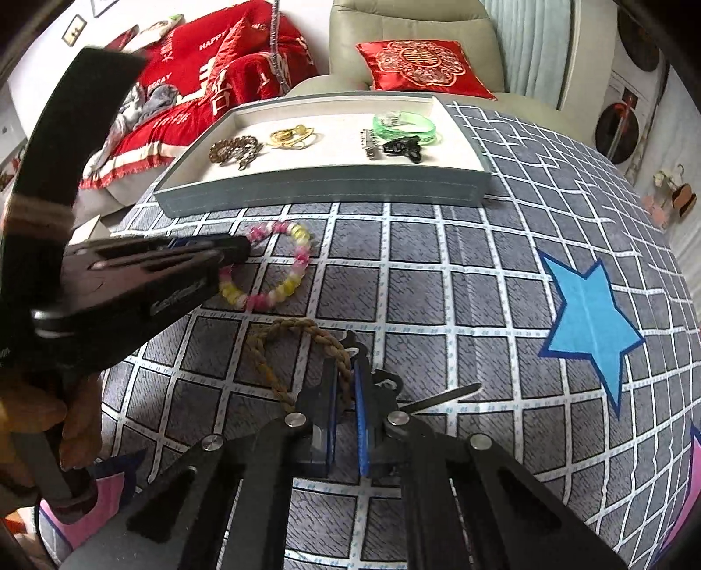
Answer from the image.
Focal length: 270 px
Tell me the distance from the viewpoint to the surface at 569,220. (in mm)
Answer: 181 mm
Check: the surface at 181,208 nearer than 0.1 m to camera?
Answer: no
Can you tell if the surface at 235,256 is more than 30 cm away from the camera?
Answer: no
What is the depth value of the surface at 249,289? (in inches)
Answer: 6.4 in
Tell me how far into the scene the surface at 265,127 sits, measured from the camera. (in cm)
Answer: 30.0 cm
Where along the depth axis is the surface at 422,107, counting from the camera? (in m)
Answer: 0.280 m
